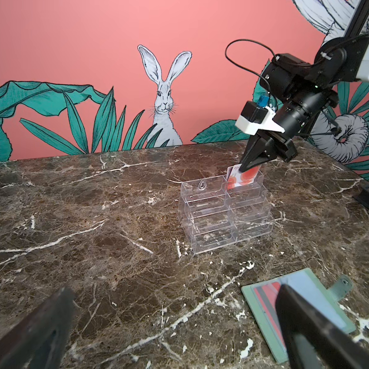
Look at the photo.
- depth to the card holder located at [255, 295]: 360 millimeters
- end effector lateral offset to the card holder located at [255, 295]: right 148 millimeters
